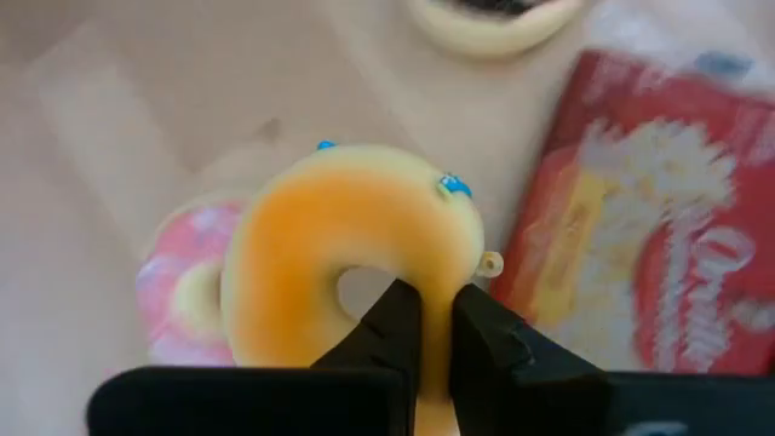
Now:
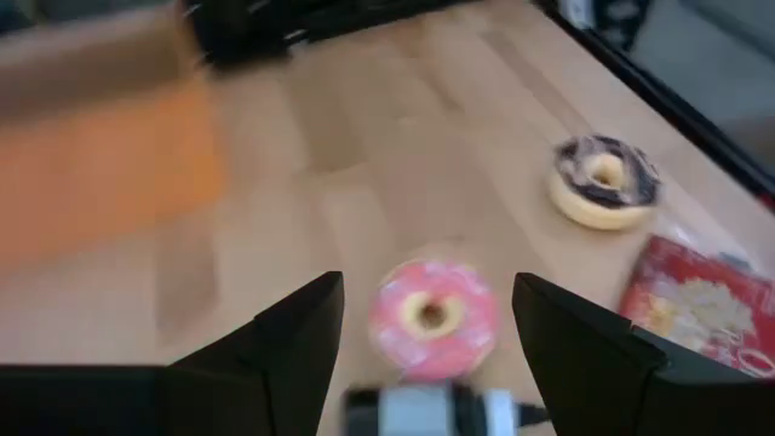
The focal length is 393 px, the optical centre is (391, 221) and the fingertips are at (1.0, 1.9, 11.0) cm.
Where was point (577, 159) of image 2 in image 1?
out of view
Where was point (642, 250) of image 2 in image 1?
[567, 82]
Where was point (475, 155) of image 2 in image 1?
out of view
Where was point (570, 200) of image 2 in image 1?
[442, 22]
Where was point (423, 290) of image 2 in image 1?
[200, 261]
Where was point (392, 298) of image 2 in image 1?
[157, 286]
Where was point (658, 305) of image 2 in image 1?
[579, 190]
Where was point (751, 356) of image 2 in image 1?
[715, 243]
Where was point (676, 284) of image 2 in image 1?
[614, 141]
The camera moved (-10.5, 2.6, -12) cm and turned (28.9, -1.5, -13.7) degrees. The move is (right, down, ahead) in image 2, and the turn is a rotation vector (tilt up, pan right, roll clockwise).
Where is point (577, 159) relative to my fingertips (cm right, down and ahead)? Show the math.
In image 1: out of view, so can't triangulate
Depth by eye ≈ 30.8 cm
Right of the camera ≈ 14.7 cm
Down from the camera ≈ -5.0 cm
From the fingertips = (right, down, depth) - fingertips = (14.7, -5.0, 30.8) - (1.0, 1.9, 11.0) = (13.7, -6.9, 19.8) cm
If I closed now, would that point be between the fingertips? no
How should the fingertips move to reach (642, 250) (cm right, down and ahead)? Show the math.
In image 1: (567, 82)
Lens distortion: small
With the camera's turn undone = (567, 82) rotated by (-28.9, 1.5, 13.7) degrees = (580, 330)
Shift in y = 330 - 250 = 80 px
Pixels from centre = 330 - 221 = 109 px
Depth = (focal length × move down - pixels from centre × move ahead) / shift = (393 × 2.6 - 109 × (-12)) / 80 = (1021.8 - (-1308)) / 80 = 2329.8 / 80 = 29.1 cm
Right of the camera ≈ 18.8 cm
Down from the camera ≈ 2.1 cm
From the fingertips = (right, down, depth) - fingertips = (18.8, 2.1, 29.1) - (1.0, 1.9, 11.0) = (17.8, 0.2, 18.1) cm
If I closed now, would that point be between the fingertips? no
